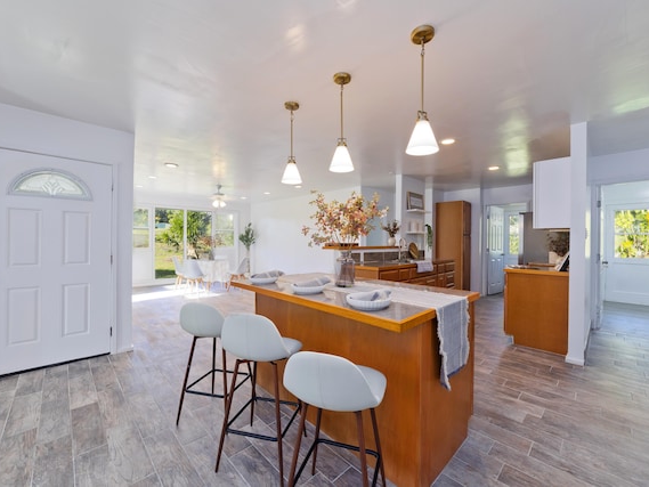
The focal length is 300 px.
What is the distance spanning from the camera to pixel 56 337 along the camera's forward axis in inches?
123

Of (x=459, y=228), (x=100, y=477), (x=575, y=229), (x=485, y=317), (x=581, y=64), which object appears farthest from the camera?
(x=459, y=228)

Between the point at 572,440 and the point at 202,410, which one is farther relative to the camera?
the point at 202,410

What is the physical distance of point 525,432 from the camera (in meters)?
1.98

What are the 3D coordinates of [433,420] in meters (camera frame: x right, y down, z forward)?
(0.59, 0.95, 1.60)

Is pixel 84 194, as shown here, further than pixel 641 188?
No

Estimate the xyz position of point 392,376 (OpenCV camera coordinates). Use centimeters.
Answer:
(37, 71, 160)

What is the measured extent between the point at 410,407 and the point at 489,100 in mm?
2527

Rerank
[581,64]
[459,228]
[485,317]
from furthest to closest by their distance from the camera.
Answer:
1. [459,228]
2. [485,317]
3. [581,64]

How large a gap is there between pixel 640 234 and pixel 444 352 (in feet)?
22.1

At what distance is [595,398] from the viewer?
7.85ft

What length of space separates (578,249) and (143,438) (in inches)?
163

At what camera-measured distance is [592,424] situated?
2052mm

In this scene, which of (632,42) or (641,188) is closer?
(632,42)

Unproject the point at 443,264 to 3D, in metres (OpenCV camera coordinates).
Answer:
(2.28, 0.39, 5.69)

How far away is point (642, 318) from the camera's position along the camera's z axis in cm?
468

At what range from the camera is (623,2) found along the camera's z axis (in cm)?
147

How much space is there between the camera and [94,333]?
3.33 m

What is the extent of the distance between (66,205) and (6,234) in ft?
1.68

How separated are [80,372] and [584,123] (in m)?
5.54

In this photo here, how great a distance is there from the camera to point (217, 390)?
264 cm

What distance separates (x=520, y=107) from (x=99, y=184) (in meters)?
4.30

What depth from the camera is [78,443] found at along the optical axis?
1.97 meters
